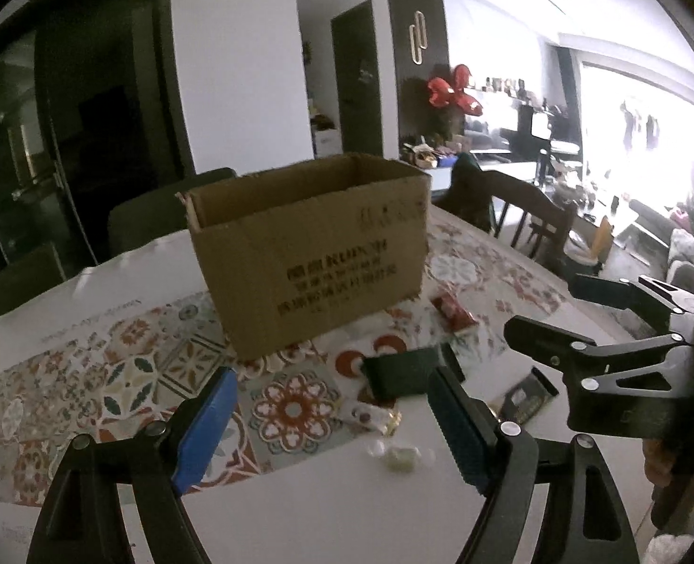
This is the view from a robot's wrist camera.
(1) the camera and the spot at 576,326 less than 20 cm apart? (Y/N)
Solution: N
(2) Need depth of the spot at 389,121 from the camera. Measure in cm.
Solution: 241.7 cm
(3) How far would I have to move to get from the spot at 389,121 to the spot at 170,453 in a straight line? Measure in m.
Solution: 2.863 m
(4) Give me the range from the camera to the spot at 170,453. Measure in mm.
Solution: 59 mm
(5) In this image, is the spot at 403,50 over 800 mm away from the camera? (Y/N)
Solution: Y
